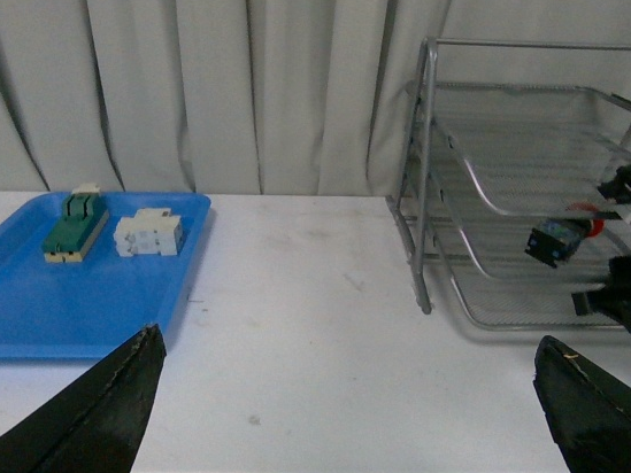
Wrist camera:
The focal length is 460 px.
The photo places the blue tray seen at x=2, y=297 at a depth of 20.2 inches.
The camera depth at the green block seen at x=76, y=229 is 22.7 inches.
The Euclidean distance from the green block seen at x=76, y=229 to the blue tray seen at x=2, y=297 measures 4.5 inches.
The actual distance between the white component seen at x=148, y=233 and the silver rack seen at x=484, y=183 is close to 15.4 inches.
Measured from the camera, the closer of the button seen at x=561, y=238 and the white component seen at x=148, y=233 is the button.
